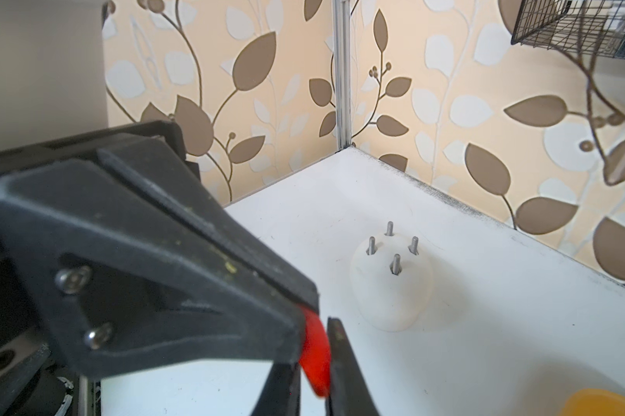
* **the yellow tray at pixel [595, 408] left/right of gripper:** Right.
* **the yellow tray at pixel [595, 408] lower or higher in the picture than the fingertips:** Lower.
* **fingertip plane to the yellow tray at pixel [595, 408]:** 8.7 cm.
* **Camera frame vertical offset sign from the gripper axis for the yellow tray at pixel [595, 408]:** Down.
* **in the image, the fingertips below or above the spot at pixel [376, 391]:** Above.
